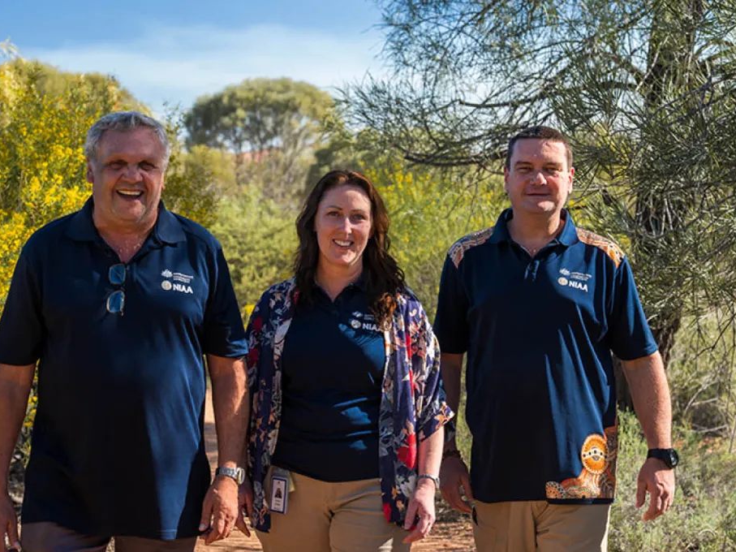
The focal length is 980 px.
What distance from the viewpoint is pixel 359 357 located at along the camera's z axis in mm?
2991

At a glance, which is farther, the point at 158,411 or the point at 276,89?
the point at 276,89

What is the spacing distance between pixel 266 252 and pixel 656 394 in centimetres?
1459

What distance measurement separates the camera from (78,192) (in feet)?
20.9

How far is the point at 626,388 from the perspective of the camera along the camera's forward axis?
8112mm

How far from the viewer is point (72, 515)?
2.80 m

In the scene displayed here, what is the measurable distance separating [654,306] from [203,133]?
151ft

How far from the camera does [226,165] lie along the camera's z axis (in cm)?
3745

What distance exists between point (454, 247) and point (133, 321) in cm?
115

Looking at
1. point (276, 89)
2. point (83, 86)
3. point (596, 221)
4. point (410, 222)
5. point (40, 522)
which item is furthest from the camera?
point (276, 89)

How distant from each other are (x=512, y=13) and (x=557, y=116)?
1622 millimetres

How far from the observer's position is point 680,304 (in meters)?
5.37

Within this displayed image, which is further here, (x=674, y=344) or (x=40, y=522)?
(x=674, y=344)

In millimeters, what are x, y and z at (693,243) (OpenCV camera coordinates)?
(1681, -166, 5134)

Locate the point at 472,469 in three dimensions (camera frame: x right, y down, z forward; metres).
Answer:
(0.35, 0.64, 3.28)

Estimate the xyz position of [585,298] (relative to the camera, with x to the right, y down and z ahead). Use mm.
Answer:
(693, 71, 3155)

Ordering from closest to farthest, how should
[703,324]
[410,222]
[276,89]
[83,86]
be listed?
[703,324], [83,86], [410,222], [276,89]

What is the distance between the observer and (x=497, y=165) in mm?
7619

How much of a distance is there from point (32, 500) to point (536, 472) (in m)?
1.52

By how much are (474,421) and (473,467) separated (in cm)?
17

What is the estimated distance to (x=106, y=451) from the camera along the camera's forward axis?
2.80m

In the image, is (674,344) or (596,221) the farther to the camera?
(674,344)

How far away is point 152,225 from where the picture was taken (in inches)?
117
